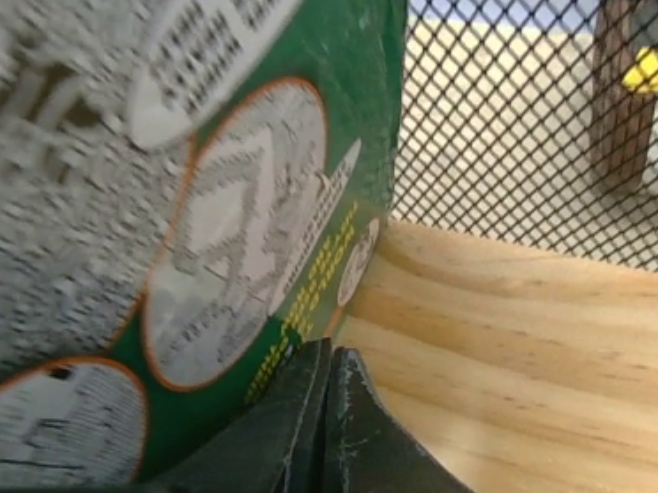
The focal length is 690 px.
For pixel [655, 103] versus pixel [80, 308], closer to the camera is pixel [80, 308].
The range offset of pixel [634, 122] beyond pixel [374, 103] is 16.0 cm.
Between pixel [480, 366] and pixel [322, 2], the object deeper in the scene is pixel [480, 366].
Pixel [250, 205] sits 9.2 cm from the camera.
